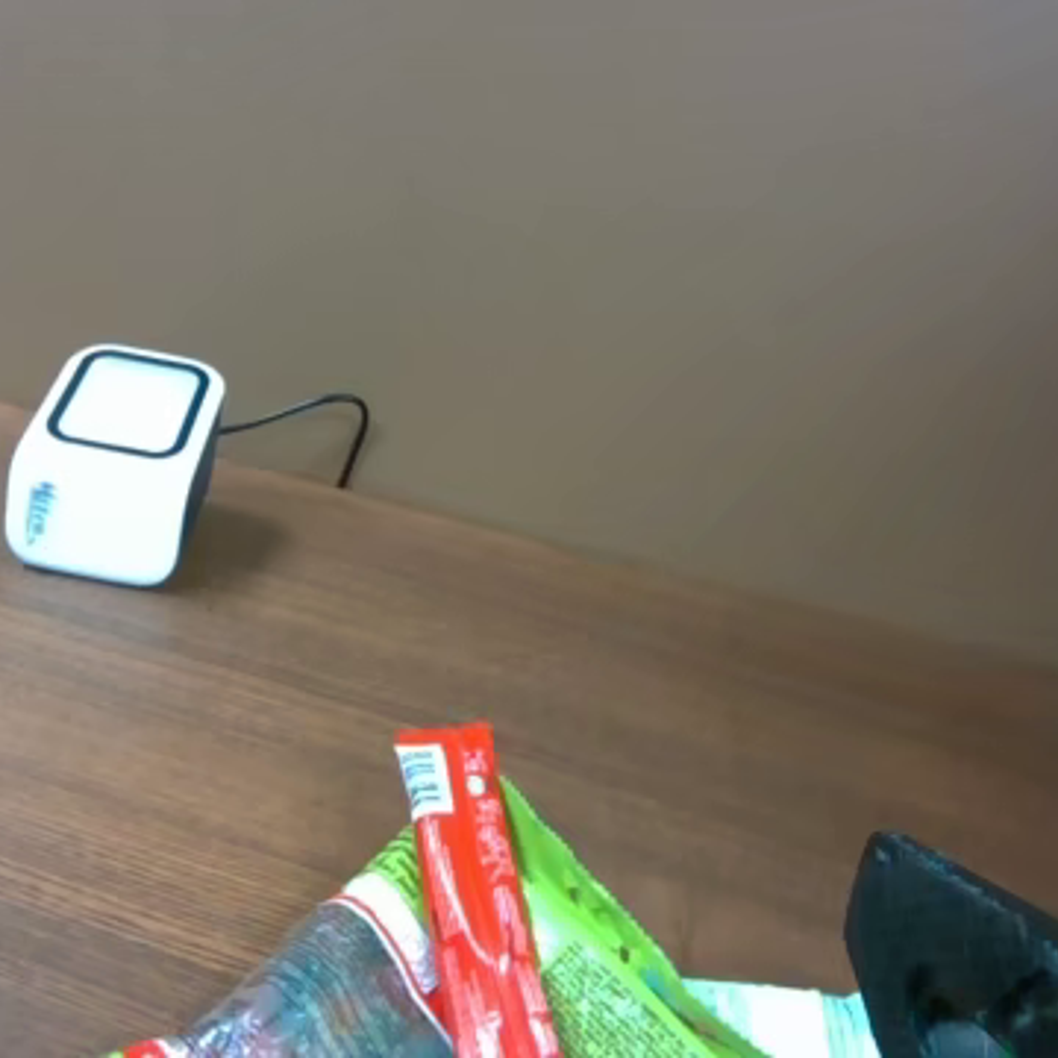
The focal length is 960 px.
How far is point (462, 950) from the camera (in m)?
0.269
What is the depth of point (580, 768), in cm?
42.2
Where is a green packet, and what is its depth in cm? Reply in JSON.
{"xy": [336, 997], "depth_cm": 26.4}
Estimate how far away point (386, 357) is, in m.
0.609
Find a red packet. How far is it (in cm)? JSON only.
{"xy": [462, 880], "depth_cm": 28.6}
